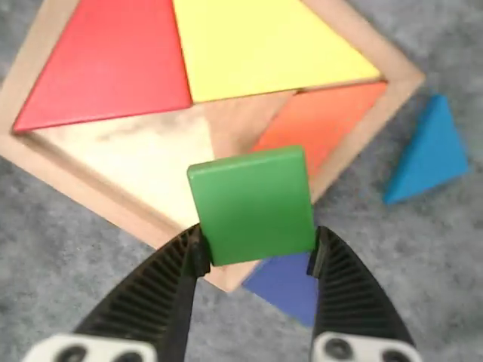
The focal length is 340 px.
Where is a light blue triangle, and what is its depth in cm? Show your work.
Pixel: (430, 151)
Edge pixels: (407, 146), (463, 173)
Apparent size = √((463 - 407)² + (173 - 146)²) = 62 px
Actual size ≈ 2.4 cm
Distance from the camera = focal length · actual size / apparent size = 340 · 2.4 / 62 = 13.2 cm
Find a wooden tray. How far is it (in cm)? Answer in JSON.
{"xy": [407, 78], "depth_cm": 12.6}
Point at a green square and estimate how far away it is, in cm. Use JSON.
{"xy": [250, 202], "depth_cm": 11.3}
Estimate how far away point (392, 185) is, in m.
0.145
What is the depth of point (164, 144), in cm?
14.0
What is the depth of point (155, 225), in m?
0.147
